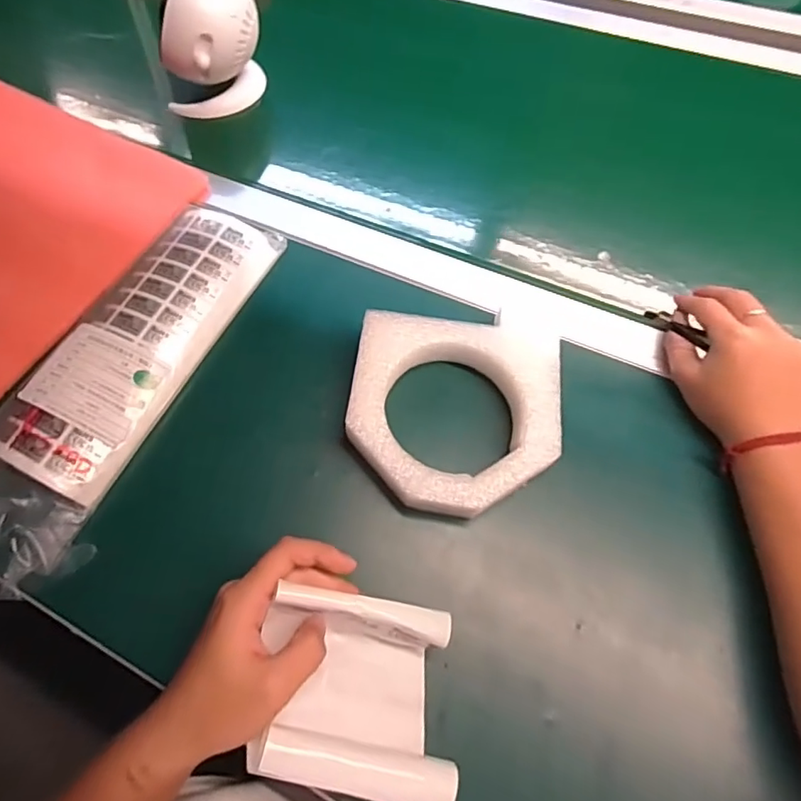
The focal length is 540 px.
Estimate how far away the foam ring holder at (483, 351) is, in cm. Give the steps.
Opposite edges: (345, 414), (561, 414)
Actual span: about 16.1 cm
Span in pixels = 561 - 345 = 216 px
Distance = focal length * actual span / span in pixels = 540 * 16.1 / 216 = 40.2 cm
